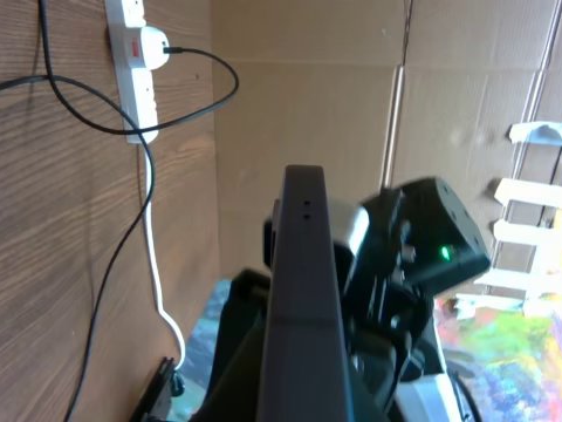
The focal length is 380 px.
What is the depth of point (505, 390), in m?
1.122
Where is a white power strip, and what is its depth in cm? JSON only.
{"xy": [139, 41], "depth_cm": 46.4}
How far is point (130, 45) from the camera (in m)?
0.469
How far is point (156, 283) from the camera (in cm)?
64.9
